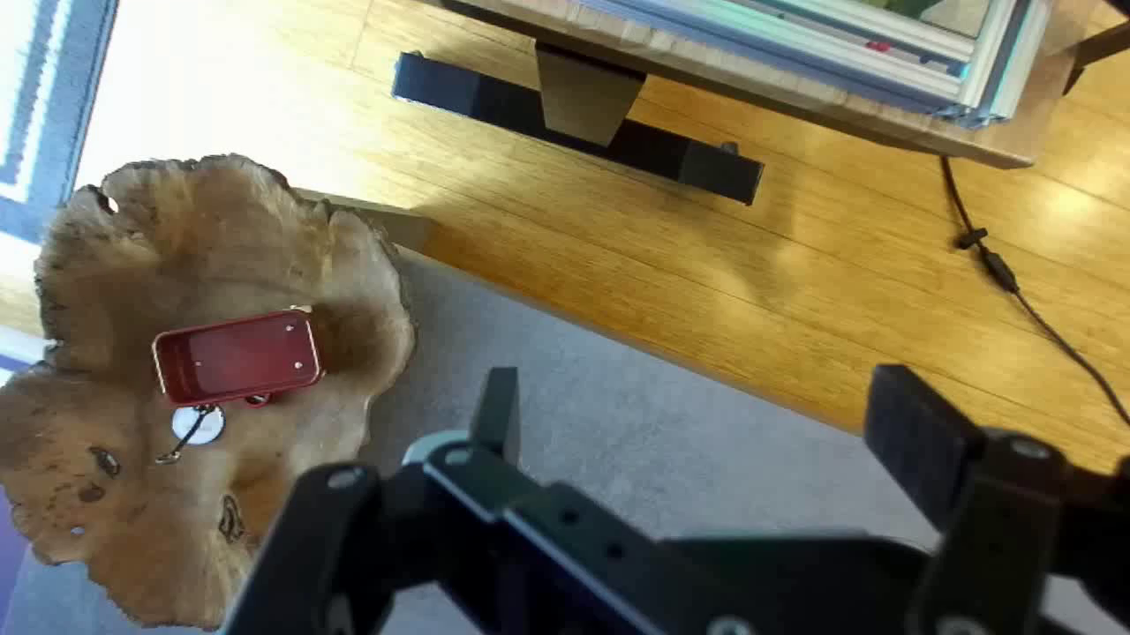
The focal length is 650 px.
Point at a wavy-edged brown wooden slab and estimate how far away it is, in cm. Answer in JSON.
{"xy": [300, 431], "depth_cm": 40.6}
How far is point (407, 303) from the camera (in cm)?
37.4
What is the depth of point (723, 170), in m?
1.114
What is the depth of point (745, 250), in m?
1.191
